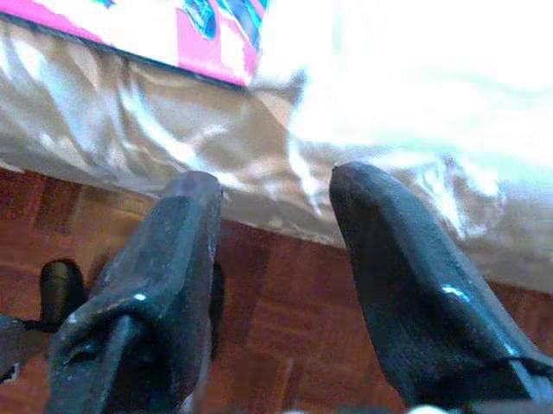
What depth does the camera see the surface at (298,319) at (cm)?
about 65.1 centimeters

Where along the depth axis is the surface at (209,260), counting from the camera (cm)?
about 7.6 centimeters

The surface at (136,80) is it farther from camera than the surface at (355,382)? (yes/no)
no

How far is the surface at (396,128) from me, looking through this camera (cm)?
about 24.0 centimeters

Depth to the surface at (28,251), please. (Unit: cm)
about 64.9 centimeters

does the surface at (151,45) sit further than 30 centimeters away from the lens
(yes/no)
no

